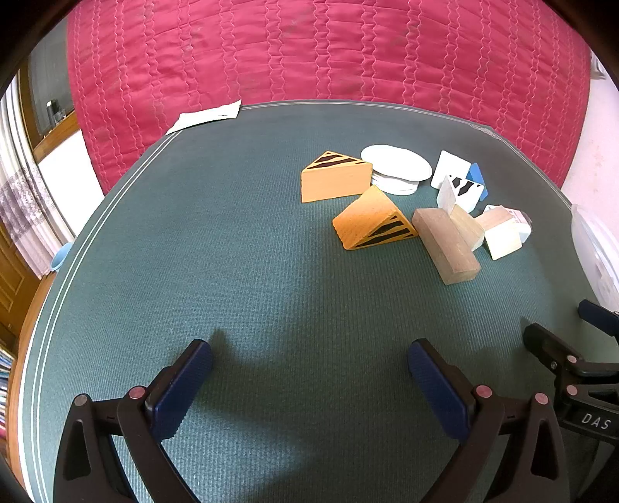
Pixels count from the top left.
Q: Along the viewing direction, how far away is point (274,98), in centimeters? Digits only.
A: 42.3
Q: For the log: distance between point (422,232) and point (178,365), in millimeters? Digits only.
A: 163
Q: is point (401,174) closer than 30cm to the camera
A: yes
